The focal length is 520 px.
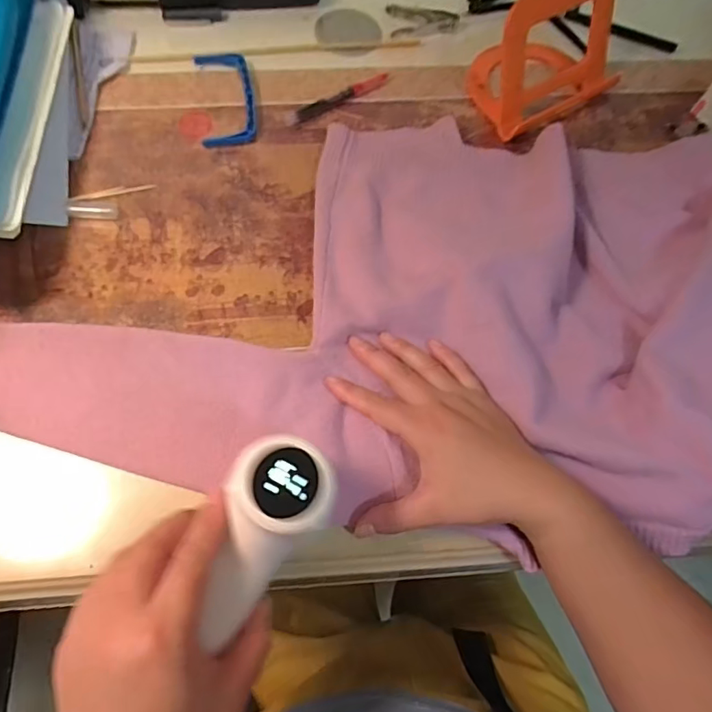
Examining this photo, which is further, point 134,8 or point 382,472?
point 134,8

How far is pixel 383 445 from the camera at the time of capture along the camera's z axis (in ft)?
1.165

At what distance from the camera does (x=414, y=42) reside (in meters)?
0.549

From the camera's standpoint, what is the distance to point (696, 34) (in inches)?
24.77

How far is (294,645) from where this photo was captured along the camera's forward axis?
45.6 centimetres

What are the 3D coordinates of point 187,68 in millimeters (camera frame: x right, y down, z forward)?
(-164, -276, 503)

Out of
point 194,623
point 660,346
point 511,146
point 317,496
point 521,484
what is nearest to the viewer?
point 194,623

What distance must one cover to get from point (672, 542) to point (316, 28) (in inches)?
21.82

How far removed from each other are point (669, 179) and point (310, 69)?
0.348 metres

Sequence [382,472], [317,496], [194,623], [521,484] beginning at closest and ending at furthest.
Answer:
[194,623] < [317,496] < [521,484] < [382,472]

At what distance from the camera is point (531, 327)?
1.312 ft

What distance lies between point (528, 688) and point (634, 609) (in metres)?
0.245

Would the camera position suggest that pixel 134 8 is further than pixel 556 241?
Yes

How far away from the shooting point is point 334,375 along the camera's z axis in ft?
1.229

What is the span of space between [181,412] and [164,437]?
0.021m

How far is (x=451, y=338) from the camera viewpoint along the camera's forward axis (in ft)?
1.294

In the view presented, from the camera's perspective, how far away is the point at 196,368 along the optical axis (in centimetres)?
36.5

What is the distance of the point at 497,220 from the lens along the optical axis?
0.433 m

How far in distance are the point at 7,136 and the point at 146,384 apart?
222 millimetres

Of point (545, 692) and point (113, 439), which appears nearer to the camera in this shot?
point (113, 439)

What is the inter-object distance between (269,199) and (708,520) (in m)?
0.395

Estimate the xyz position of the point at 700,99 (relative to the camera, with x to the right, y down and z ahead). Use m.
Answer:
(0.328, -0.244, 0.540)

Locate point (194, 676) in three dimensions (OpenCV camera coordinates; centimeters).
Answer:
(-7.2, 14.2, 21.6)
